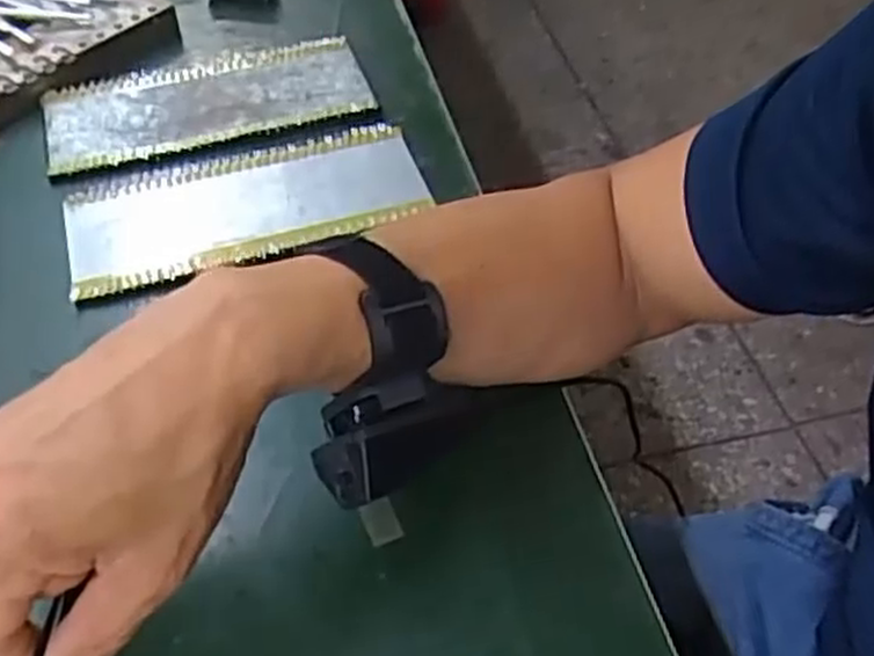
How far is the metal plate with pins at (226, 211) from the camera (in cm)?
52.2
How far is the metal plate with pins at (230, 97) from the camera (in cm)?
58.3
